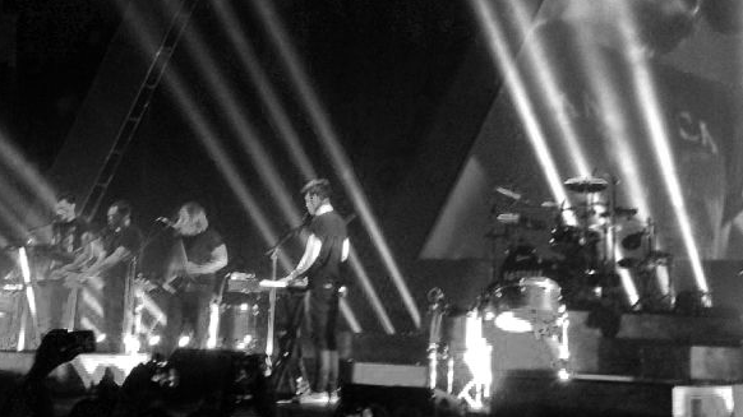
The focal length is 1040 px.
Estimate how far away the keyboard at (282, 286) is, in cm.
762.1
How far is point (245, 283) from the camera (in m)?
9.31
